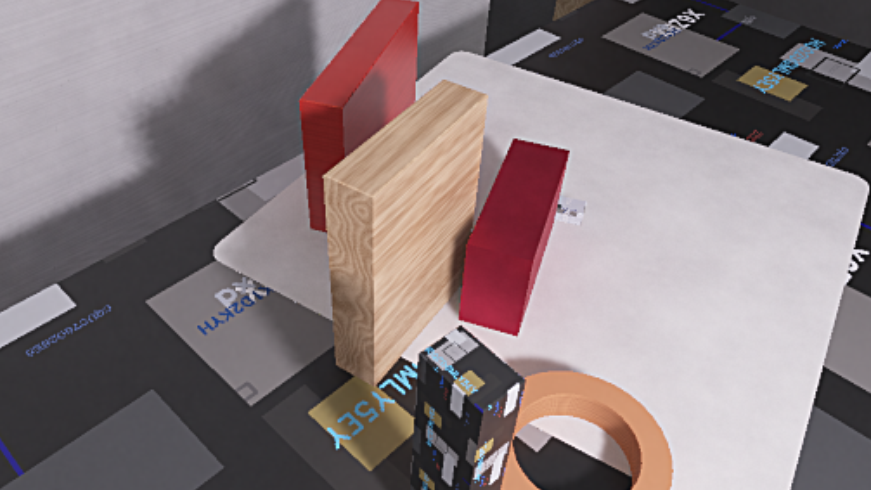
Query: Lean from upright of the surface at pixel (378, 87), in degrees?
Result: 0 deg.
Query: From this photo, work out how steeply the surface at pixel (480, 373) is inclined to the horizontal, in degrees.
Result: 0 deg.
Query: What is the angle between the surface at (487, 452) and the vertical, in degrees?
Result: 0 deg.
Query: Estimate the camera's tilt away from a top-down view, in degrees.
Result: 47 deg.
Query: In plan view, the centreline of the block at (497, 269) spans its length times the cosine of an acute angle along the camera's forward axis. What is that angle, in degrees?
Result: 15 deg.
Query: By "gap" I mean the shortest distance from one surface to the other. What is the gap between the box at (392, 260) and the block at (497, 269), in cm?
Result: 0.6cm.
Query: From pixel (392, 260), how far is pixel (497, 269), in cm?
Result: 9.1cm.
